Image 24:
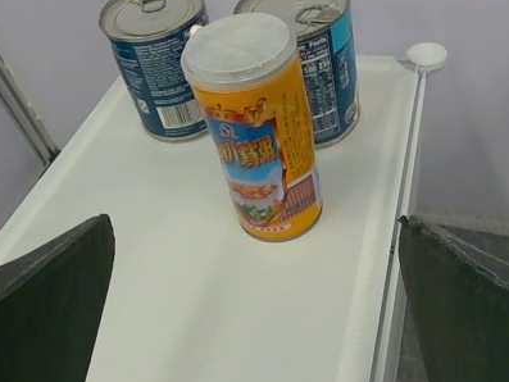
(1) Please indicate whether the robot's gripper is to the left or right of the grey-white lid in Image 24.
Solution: right
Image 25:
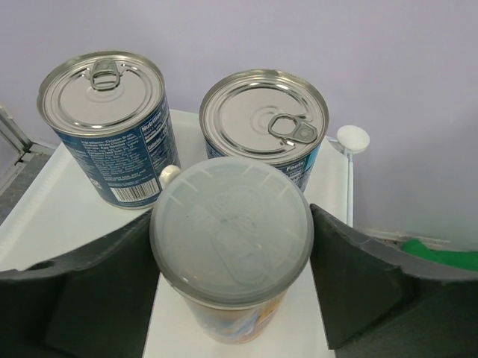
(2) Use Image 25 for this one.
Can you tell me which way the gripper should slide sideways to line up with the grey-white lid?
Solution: left
